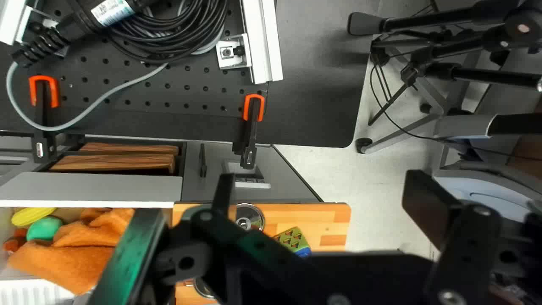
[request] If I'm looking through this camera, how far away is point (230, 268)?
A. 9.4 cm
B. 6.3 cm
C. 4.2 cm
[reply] A.
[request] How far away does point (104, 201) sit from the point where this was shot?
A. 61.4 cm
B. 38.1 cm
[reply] A.
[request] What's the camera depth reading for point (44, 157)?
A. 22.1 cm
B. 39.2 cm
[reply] B.
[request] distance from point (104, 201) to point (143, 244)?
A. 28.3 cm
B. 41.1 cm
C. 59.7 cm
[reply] C.
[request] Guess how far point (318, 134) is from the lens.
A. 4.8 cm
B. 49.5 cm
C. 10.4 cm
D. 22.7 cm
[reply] B.
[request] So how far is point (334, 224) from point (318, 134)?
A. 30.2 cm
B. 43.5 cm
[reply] A.
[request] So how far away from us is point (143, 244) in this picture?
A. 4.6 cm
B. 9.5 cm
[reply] B.
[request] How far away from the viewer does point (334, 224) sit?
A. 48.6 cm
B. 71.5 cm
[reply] B.
